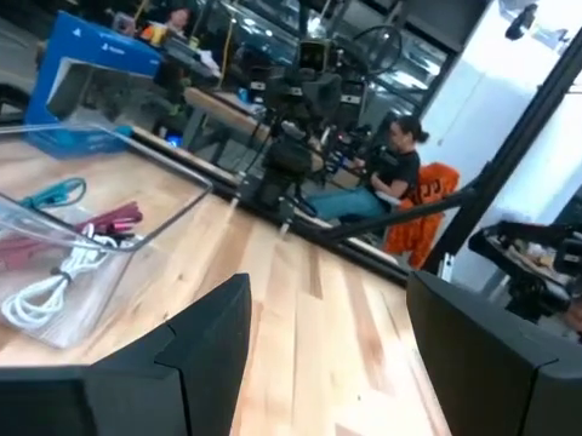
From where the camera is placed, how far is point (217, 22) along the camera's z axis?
4112mm

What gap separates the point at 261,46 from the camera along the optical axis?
4225mm

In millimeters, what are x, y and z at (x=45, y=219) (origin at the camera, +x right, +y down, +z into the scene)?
(-151, 1, 240)

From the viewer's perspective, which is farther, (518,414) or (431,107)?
(431,107)

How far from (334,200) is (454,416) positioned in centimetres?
255.1

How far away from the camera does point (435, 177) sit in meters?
2.586

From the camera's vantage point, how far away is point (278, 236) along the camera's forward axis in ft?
2.382

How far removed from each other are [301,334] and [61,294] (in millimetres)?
271

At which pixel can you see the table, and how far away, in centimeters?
[302, 303], 53.8 centimeters

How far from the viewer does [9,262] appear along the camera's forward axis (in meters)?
0.265

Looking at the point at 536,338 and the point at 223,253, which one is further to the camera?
the point at 223,253

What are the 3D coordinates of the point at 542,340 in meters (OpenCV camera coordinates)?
(0.043, 0.021, 0.066)

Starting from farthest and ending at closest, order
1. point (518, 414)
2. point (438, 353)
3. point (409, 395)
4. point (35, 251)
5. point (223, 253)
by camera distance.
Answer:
point (223, 253) > point (409, 395) > point (35, 251) > point (438, 353) > point (518, 414)

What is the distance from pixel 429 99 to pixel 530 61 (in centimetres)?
103.5

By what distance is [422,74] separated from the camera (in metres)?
4.461

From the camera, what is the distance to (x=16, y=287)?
28.1 centimetres

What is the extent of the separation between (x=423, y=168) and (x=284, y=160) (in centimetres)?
217.8

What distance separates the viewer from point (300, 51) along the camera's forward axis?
595 millimetres
